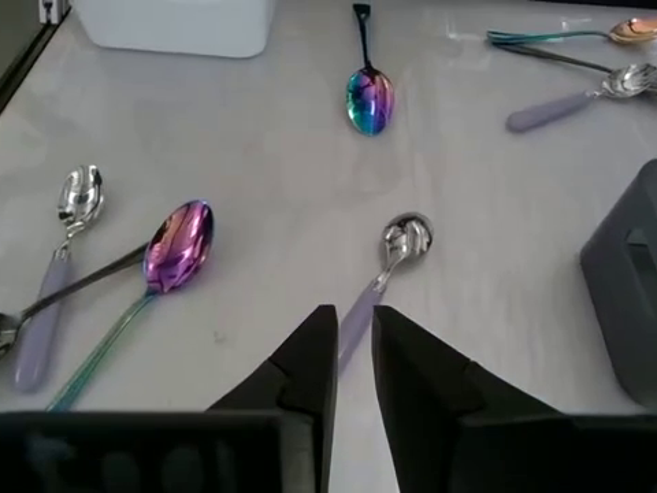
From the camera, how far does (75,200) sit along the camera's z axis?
31.3cm

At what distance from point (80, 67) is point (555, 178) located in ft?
1.46

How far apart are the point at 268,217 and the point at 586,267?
23.2cm

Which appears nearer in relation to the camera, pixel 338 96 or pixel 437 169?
pixel 437 169

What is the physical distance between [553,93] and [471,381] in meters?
0.44

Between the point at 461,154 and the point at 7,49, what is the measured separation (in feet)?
1.47

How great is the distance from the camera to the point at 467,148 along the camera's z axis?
38.6 centimetres

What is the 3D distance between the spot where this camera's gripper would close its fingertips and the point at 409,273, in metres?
0.21

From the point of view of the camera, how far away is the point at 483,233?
33.9 centimetres

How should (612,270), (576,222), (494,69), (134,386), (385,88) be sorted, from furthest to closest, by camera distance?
(494,69) > (385,88) > (576,222) > (612,270) > (134,386)

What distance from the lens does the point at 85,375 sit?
0.26m

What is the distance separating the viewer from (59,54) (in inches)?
16.86

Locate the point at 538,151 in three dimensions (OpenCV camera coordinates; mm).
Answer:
(181, -82, 389)

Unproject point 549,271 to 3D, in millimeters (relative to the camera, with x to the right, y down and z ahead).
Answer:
(159, 18, 324)

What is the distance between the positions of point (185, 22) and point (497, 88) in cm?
30.0

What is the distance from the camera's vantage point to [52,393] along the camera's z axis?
253 millimetres

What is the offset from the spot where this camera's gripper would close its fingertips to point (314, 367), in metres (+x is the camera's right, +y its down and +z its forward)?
(-0.009, 0.000, -0.037)

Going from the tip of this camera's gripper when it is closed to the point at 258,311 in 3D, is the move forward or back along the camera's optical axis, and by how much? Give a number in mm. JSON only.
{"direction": "forward", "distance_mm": 183}

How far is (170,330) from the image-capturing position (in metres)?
0.28

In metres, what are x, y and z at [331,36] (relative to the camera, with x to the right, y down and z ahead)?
(0.003, -0.219, 0.464)

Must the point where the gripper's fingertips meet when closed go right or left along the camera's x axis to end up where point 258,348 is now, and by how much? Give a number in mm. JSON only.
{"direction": "left", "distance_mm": 51}

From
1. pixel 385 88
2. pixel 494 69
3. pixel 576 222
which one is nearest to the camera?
pixel 576 222

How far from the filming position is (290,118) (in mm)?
395

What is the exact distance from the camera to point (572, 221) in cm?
35.1

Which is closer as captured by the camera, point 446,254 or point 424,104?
point 446,254

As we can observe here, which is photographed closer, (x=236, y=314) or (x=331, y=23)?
(x=236, y=314)

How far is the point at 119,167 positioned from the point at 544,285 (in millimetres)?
335
